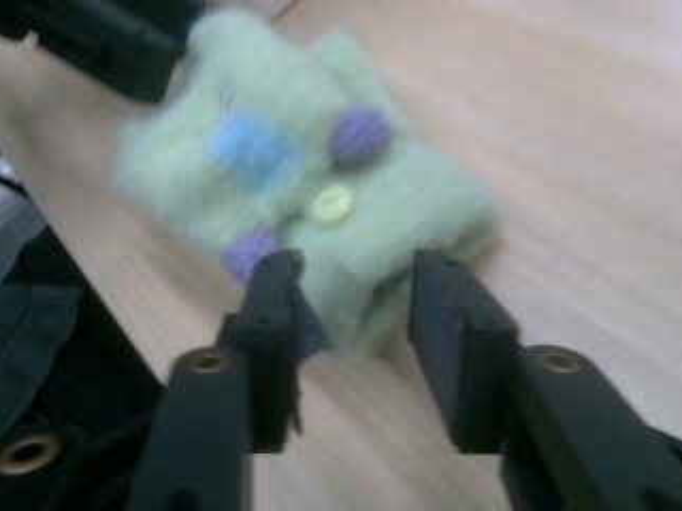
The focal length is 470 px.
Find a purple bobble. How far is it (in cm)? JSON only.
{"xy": [361, 135], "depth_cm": 12.4}
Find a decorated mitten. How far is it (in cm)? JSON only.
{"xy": [280, 160], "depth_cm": 13.0}
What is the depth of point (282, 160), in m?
0.13
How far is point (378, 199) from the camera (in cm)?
12.6
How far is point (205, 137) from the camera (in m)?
0.13
